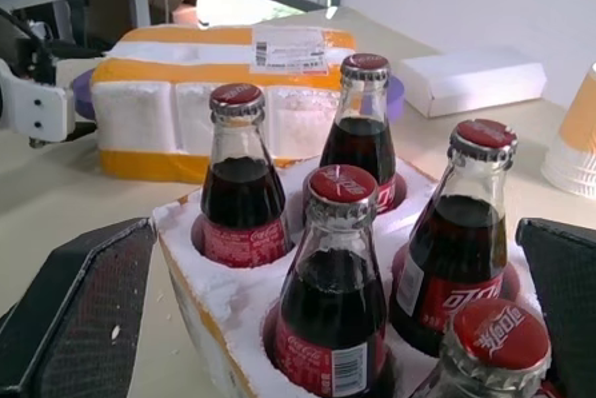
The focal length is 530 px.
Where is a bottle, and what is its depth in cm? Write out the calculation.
Location: (456, 259)
Endpoints: (416, 223), (506, 252)
Apparent size = sqrt((506 - 416)^2 + (252 - 223)^2) = 95 px
Physical size: about 4.2 cm
Depth = focal length * physical size / apparent size = 530 * 4.2 / 95 = 23.4 cm
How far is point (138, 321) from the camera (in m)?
0.093
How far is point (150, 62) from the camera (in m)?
0.501
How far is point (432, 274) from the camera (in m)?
0.240
